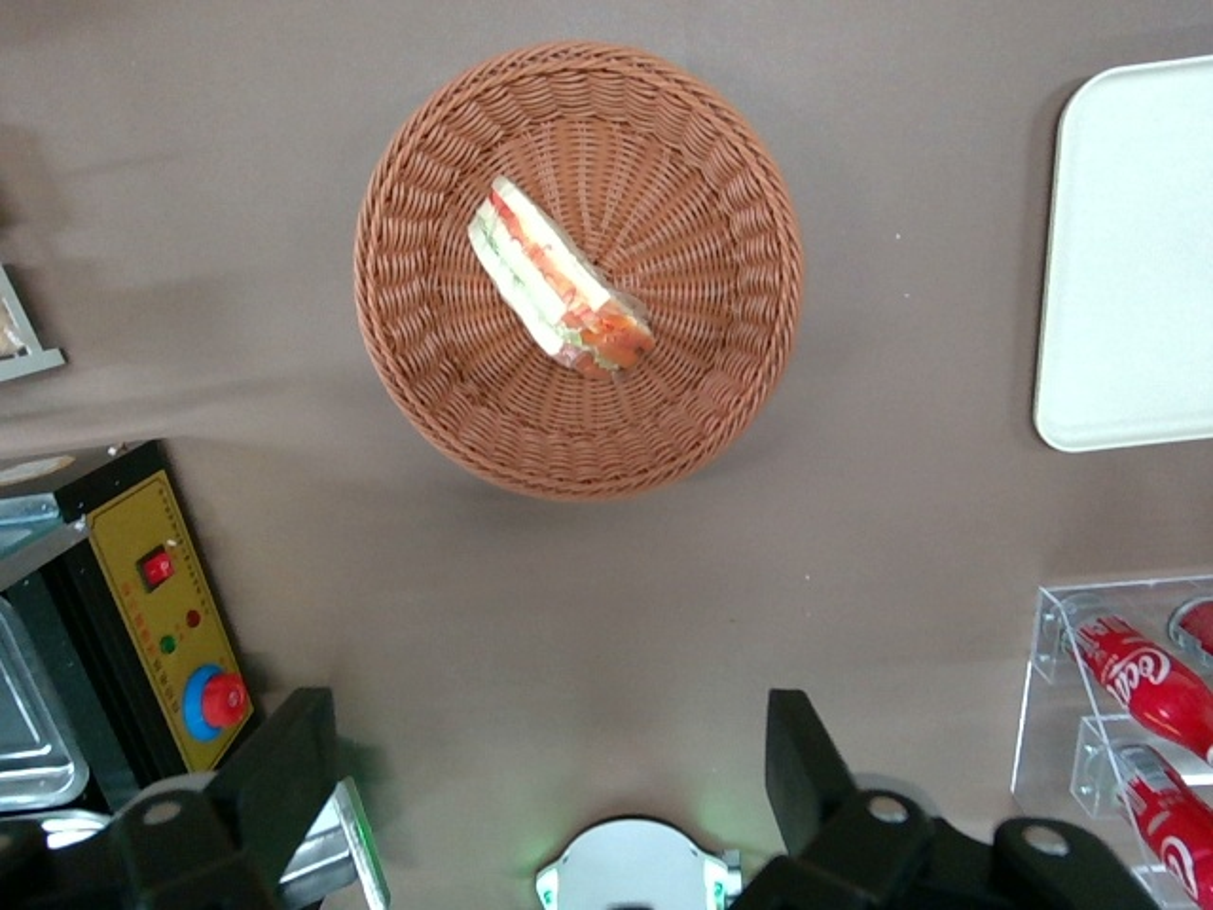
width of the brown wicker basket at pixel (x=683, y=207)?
About 29.0 centimeters

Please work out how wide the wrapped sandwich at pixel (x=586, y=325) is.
About 5.1 centimeters

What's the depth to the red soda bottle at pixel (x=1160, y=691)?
About 51.2 centimeters

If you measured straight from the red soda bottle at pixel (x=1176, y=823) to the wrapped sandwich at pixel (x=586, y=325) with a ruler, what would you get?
About 53.0 centimeters

